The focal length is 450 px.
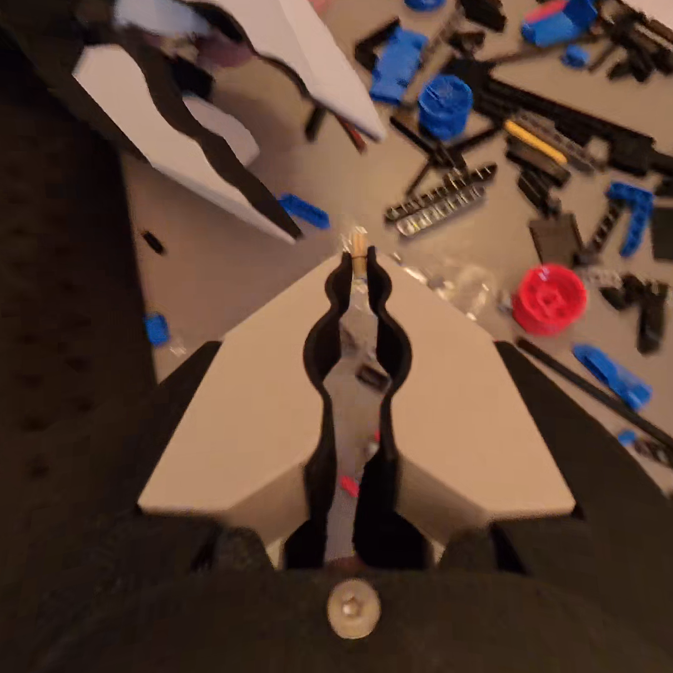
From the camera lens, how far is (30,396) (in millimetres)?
224

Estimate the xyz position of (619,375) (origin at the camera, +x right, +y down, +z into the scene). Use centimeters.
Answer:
(13.5, 1.7, 20.7)

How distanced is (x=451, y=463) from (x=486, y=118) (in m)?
0.254

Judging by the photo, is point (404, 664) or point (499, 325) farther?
point (499, 325)

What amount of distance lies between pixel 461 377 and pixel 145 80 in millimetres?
157

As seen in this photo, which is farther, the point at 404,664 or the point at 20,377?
the point at 20,377

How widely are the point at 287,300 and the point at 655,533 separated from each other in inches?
3.16

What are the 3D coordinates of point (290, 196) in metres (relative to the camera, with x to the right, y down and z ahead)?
(-0.025, -0.083, 0.254)

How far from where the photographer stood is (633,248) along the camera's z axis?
22.1 cm

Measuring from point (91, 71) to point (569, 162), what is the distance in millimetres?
240

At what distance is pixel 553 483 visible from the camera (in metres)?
0.068

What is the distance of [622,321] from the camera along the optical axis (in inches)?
8.58

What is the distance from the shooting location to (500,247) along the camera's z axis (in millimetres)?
236

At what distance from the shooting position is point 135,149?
17.4cm

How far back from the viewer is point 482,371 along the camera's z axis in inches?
3.40

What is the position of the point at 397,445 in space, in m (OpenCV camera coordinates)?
(0.010, 0.017, 0.075)

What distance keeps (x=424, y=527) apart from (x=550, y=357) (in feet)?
0.540

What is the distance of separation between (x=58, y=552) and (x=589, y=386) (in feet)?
0.697

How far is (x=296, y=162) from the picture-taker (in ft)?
0.876

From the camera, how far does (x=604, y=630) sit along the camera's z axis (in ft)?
0.162
